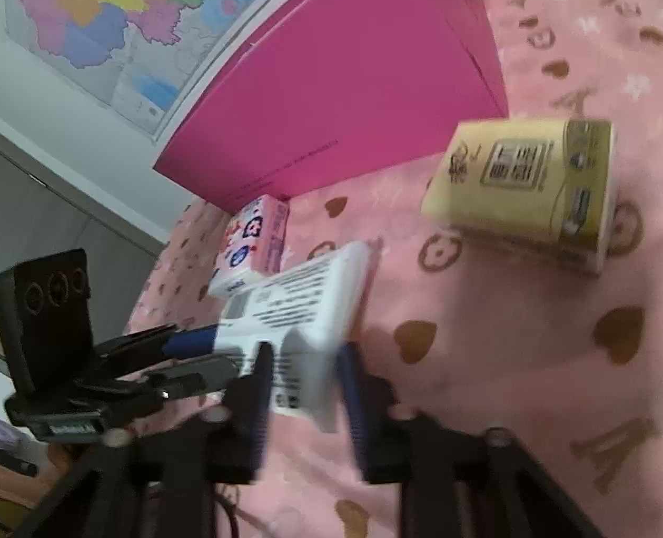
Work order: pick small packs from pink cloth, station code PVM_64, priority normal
Q1. Tell me the distance from the camera to the point at (479, 446).
A1. About 6.5 centimetres.

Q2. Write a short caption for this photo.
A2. Gripper reaching for a white packet

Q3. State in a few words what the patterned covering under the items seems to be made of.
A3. Soft fabric

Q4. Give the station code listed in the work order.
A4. PVM_64

Q5. what is distance of the yellow pack at (523, 189) to the camera
A5. 9.2 centimetres or so.

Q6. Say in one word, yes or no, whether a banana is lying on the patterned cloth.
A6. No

Q7. Estimate the distance from the camera to the point at (450, 162).
A7. Roughly 12.4 centimetres.

